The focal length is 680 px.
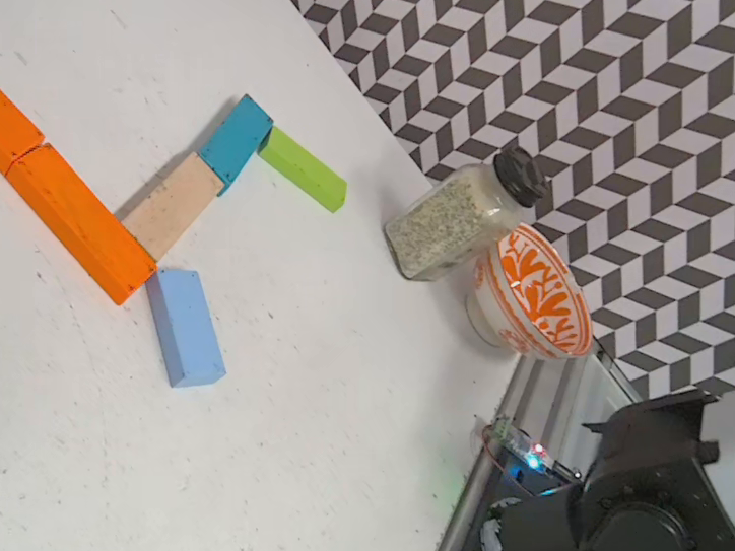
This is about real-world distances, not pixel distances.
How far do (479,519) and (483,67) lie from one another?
0.382 metres

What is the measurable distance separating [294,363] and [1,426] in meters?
0.197

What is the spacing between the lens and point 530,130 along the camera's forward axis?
69.0 centimetres

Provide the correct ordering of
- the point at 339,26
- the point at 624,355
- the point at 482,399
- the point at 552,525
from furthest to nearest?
the point at 624,355 → the point at 339,26 → the point at 482,399 → the point at 552,525

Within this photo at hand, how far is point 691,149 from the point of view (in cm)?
66.3

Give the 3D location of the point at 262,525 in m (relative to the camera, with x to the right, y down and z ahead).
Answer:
(-0.057, 0.122, 0.359)

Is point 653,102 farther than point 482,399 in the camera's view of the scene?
Yes

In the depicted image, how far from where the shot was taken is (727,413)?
0.391 meters

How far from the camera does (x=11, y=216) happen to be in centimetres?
31.8

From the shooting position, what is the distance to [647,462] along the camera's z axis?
0.383m

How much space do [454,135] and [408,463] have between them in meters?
0.345

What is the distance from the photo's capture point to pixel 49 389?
297 mm

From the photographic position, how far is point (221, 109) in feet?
1.641

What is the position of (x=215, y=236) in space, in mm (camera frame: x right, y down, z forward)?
(-98, -23, 433)

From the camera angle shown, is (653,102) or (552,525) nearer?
(552,525)

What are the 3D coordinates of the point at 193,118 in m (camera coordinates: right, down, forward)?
(-0.123, -0.105, 0.470)

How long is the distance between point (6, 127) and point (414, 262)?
0.324 metres

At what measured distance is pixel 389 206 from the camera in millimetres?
615

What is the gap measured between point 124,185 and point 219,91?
0.149 metres

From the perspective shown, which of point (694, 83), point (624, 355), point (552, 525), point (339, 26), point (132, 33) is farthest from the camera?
point (624, 355)

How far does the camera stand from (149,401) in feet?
1.110

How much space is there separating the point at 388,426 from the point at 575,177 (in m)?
0.335

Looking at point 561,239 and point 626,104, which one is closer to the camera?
point 626,104
